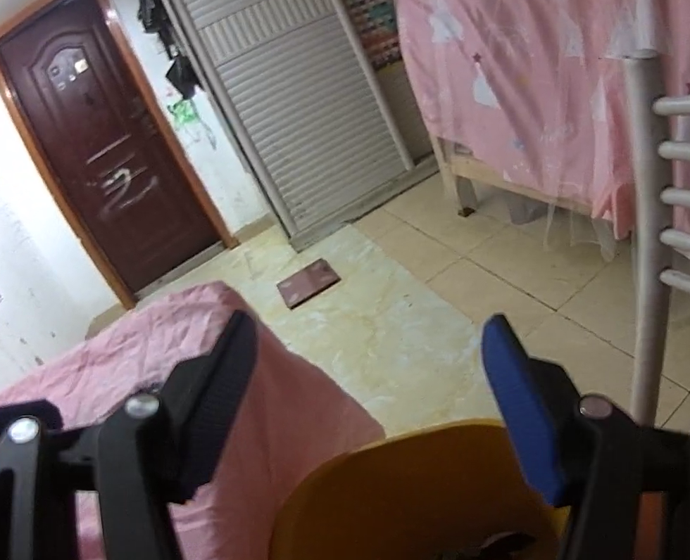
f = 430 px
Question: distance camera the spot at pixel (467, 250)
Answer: The spot at pixel (467, 250) sits about 164.1cm away.

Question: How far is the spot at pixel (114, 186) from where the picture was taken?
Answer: Looks like 244.3cm.

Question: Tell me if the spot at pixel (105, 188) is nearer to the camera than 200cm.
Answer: no

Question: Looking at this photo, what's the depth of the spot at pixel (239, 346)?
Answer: The depth is 10.6cm.

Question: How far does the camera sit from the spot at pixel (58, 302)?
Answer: Roughly 229.2cm from the viewpoint.

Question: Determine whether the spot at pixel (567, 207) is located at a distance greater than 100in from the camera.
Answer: no

